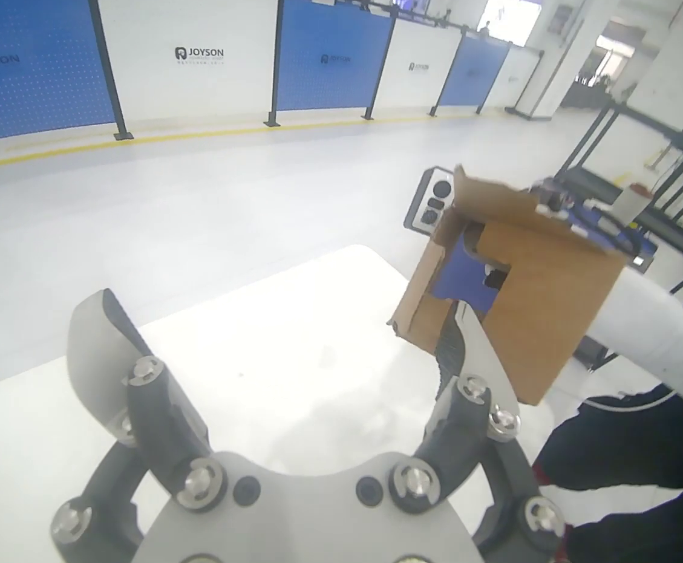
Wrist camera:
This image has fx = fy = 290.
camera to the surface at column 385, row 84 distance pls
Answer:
approximately 362.9 centimeters
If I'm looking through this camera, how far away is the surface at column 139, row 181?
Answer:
approximately 195.5 centimeters
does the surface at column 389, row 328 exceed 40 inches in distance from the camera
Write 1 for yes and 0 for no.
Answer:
0
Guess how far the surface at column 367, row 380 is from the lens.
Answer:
approximately 53.7 centimeters
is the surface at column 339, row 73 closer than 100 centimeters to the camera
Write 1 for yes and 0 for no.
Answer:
0
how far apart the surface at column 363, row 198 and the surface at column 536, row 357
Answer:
approximately 238.0 centimeters
